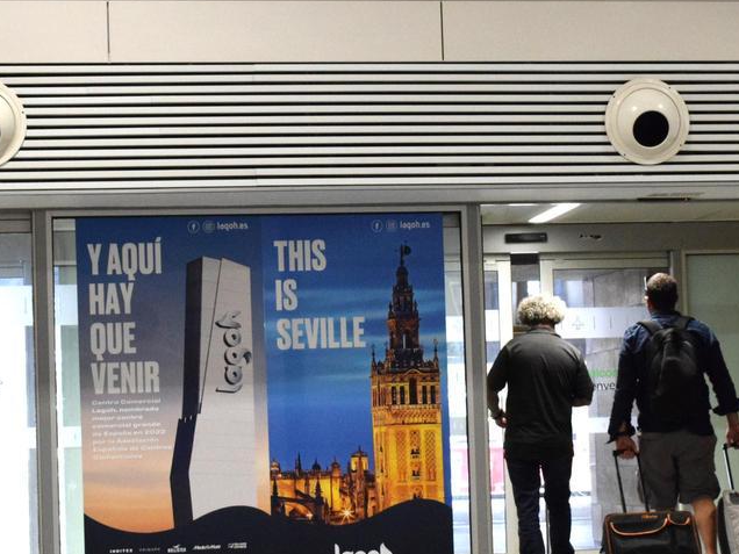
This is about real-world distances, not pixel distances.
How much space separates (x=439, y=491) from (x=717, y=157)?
2318mm

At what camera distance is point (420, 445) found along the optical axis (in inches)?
316

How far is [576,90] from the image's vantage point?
7.88m

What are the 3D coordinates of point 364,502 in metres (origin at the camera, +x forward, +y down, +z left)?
(7.98, 1.21, 0.03)

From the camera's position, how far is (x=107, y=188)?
757cm

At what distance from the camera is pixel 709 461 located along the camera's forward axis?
8313 millimetres

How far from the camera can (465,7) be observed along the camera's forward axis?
25.7 feet

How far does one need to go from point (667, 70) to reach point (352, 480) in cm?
274

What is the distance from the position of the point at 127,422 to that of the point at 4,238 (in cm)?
119

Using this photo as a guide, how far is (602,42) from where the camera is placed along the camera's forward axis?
25.9ft

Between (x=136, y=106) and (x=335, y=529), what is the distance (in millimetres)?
2445

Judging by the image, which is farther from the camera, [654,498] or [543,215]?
[543,215]

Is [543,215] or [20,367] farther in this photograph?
[543,215]

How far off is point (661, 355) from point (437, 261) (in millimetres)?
1380

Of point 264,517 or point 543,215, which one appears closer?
point 264,517

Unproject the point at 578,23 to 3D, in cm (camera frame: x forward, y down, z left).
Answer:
(788, -133, -109)

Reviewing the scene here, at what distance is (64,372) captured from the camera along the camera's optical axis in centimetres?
791

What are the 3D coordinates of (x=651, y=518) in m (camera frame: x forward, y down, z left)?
(7.81, 1.27, -1.48)

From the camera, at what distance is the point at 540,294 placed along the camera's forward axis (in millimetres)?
9580

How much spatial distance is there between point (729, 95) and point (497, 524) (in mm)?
3366

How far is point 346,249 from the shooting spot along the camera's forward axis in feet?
26.6
